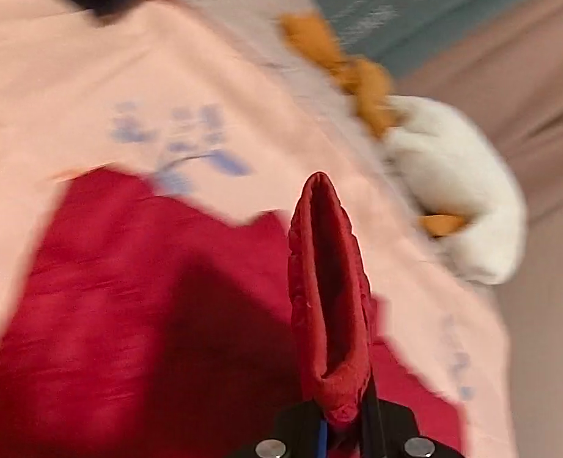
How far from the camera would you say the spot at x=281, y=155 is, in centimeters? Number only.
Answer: 53.9
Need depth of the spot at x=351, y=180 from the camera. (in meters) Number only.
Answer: 0.579
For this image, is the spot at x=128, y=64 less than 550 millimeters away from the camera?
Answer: yes
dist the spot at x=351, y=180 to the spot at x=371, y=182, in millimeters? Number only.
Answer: 39
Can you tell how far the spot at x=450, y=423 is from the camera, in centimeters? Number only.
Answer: 34.8
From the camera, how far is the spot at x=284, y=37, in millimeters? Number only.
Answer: 722
